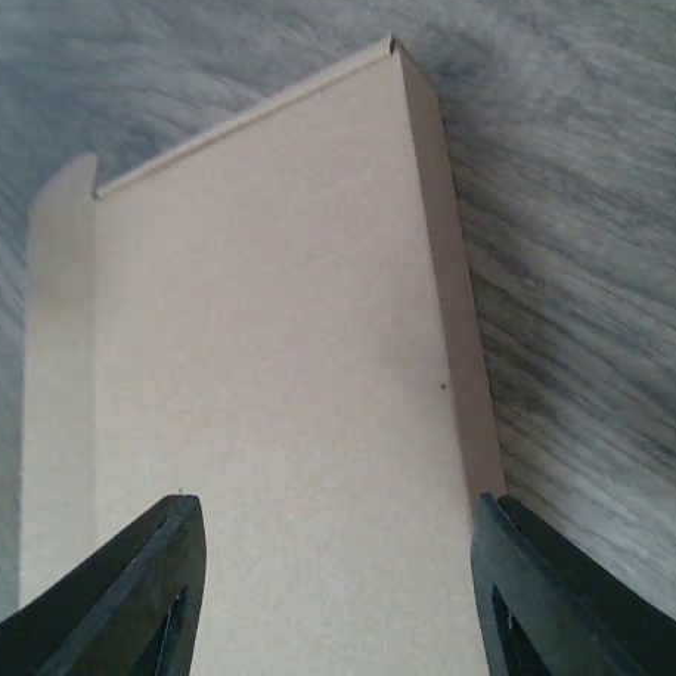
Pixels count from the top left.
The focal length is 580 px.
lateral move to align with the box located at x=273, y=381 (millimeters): 18 left
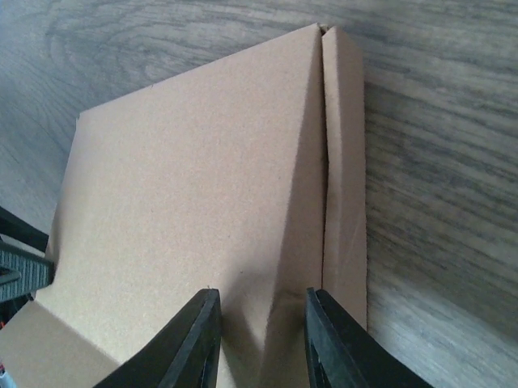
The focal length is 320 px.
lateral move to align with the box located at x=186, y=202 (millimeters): 31 left
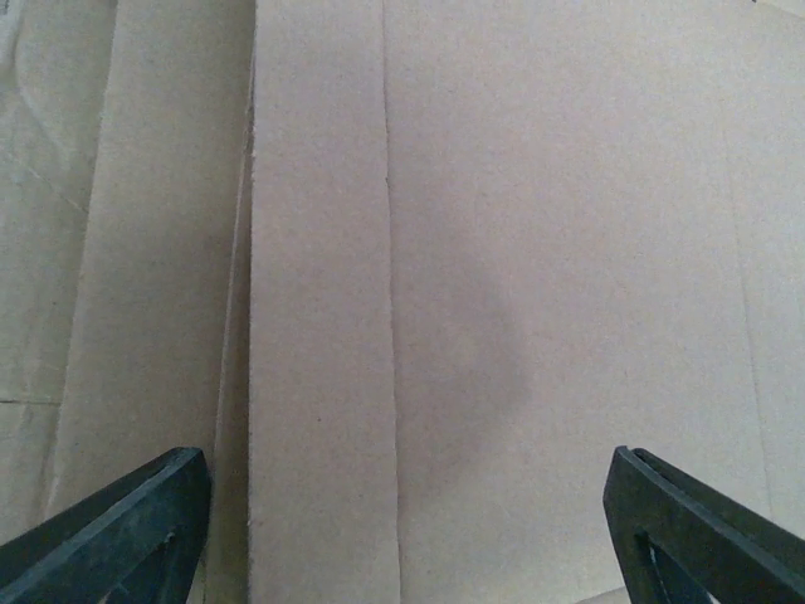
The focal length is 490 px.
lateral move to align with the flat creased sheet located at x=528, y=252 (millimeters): 31 right
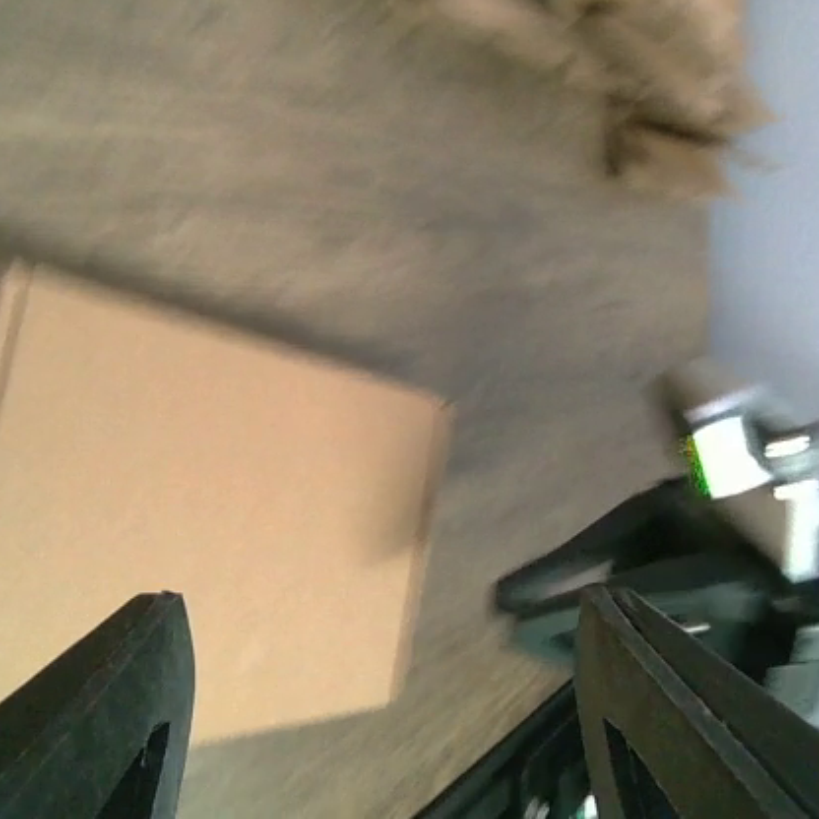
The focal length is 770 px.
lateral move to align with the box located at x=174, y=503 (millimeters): 64 left
